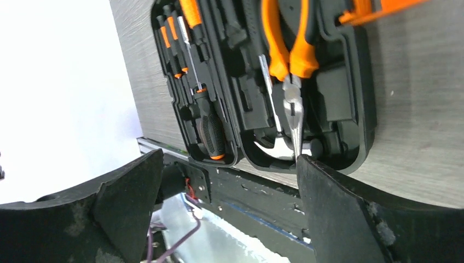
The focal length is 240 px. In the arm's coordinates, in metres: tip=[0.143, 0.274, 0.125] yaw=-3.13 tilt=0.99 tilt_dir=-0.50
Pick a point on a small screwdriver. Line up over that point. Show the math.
Small screwdriver: pixel (212, 133)
Where the gripper would land: (304, 128)
Offset right in the picture ~ -0.141 m
Offset up in the picture ~ -0.061 m
Picture right, in the arm's axes = (cos(yaw), sin(yaw)) = (cos(-3.13), sin(-3.13)) = (-1.000, -0.012)
Picture up, in the arm's axes = (-sin(yaw), cos(yaw)) = (0.012, -1.000)
Move = offset right * picture right + offset up * picture up = -0.141 * (-1.000, -0.012) + (-0.061) * (0.012, -1.000) = (0.140, 0.063) m
New position = tip + move = (0.143, 0.274) + (0.140, 0.063) = (0.283, 0.337) m
Distance to move = sqrt(0.140**2 + 0.063**2) = 0.154 m
Lined up before the move (within 0.02 m)? 0.154 >= 0.02, so no
